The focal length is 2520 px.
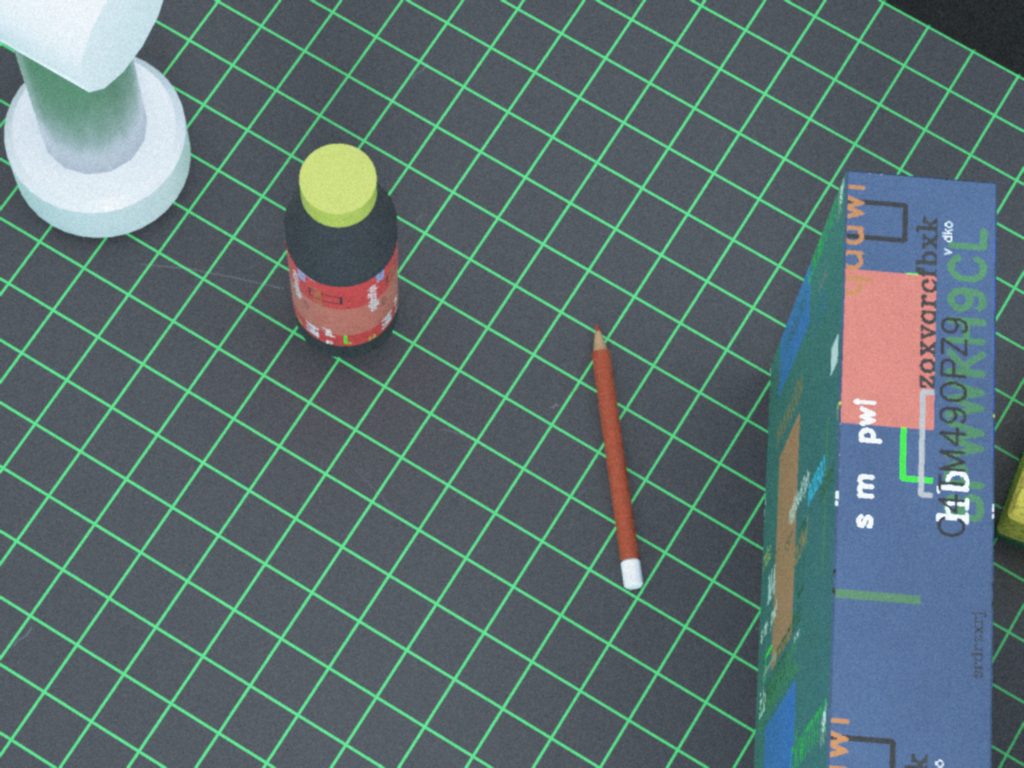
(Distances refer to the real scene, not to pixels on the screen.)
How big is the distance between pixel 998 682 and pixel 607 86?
321 mm

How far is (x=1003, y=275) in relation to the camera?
1.13 meters

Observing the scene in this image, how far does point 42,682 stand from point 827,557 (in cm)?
35.4

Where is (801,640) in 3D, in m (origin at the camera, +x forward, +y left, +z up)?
(0.933, -0.107, -0.095)

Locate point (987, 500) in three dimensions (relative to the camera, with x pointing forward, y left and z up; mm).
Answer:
(876, -165, -40)

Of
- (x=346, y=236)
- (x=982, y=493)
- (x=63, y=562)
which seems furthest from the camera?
(x=63, y=562)

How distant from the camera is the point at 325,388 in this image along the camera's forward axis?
43.27 inches

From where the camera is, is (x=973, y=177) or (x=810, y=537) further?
(x=973, y=177)

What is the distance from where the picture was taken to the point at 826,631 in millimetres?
870

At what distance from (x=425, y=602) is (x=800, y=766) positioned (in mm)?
218

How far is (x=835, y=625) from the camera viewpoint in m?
0.86

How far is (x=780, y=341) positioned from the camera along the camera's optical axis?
1081 millimetres

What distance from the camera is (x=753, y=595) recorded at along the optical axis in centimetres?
107.5

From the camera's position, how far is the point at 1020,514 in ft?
3.47

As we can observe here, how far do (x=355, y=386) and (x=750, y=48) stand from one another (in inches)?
9.65

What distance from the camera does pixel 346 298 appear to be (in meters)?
1.04
